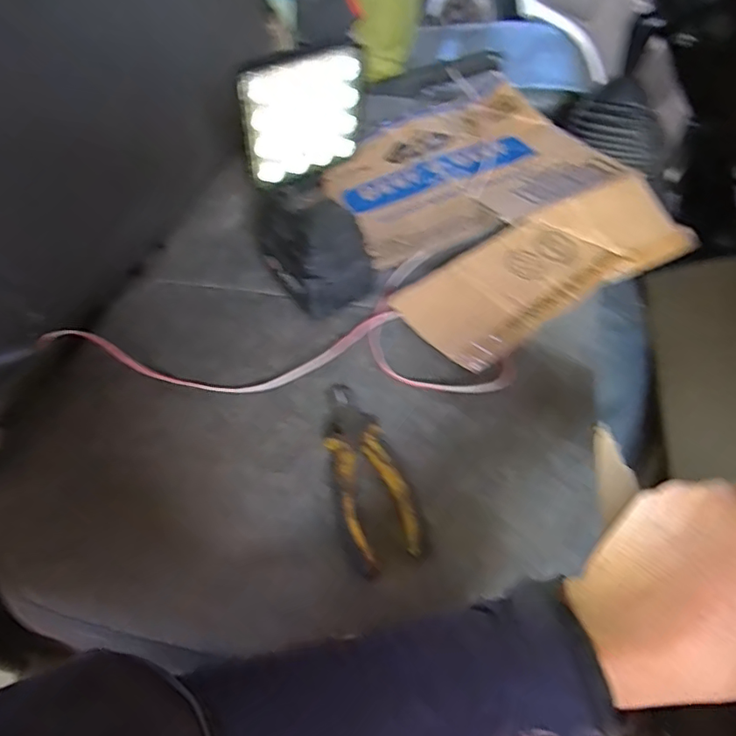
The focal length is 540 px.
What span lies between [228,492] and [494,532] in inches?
7.80

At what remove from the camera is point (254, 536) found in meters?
0.376

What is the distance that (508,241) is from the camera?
0.596 meters

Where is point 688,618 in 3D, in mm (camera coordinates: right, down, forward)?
(131, 102, 219)

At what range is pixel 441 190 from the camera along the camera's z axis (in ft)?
2.223

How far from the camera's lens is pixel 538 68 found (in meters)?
1.150

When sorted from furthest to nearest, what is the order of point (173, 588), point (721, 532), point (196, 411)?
point (196, 411) > point (173, 588) > point (721, 532)

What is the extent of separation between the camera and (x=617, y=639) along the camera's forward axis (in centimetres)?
22.9

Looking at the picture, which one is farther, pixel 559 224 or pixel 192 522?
pixel 559 224

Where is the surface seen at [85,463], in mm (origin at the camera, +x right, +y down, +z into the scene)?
(-222, 75, 426)

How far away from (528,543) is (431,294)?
0.835ft

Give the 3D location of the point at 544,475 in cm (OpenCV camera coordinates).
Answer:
(14.0, 8.5, 42.6)

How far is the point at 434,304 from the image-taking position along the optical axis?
53.1 cm

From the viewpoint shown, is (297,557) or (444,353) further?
(444,353)

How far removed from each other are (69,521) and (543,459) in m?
0.360

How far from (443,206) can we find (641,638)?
1.721 feet

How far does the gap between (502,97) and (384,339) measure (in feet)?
1.595

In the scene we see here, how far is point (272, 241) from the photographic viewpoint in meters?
0.556

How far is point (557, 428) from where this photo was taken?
1.528ft

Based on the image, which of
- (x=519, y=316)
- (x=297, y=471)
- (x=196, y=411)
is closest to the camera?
(x=297, y=471)

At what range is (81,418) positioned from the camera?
1.529ft

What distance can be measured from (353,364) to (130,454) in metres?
0.197

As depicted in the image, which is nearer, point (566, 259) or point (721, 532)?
point (721, 532)
